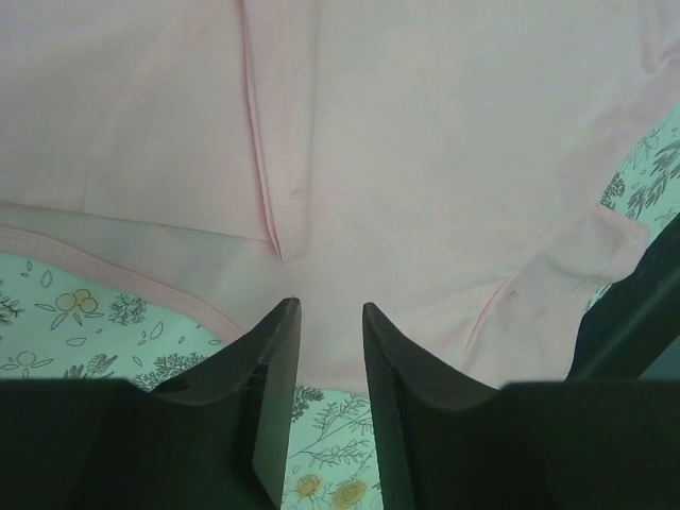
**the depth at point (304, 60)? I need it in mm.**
About 196 mm.

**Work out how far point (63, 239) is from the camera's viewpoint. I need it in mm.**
About 191 mm.

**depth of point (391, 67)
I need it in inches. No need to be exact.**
About 8 in.

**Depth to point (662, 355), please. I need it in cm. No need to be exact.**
About 39 cm.

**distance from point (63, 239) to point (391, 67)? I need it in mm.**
About 179 mm.

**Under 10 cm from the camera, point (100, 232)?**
No.

